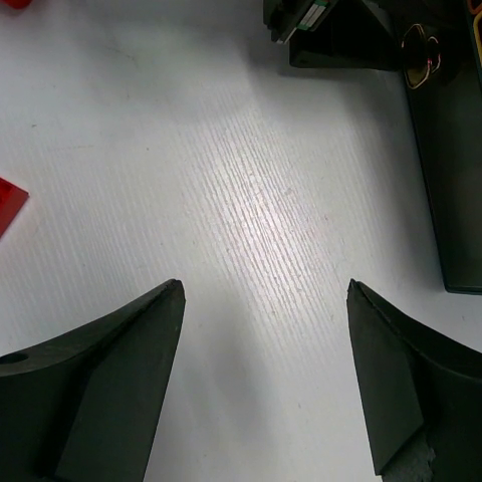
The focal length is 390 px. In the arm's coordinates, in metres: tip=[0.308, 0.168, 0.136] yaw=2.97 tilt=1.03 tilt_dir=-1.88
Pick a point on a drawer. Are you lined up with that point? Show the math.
Drawer: pixel (462, 201)
Going straight down, the gripper lands at: (232, 293)
Offset right in the image ≈ 0.145 m
Offset up in the image ≈ 0.062 m
Image right, in the arm's axes = (cos(yaw), sin(yaw)) = (cos(2.97), sin(2.97)) = (-0.985, 0.171)
Image up, in the arm's axes = (-sin(yaw), cos(yaw)) = (-0.171, -0.985)
Move = offset right × image right + offset up × image up = 0.145 × (-0.985, 0.171) + 0.062 × (-0.171, -0.985) = (-0.153, -0.036) m
Goal = tip + move = (0.308, 0.168) + (-0.153, -0.036) = (0.155, 0.132) m
Distance to move = √((-0.153)² + (-0.036)²) = 0.157 m
Lined up (within 0.02 m)? 0.157 ≥ 0.02, so no
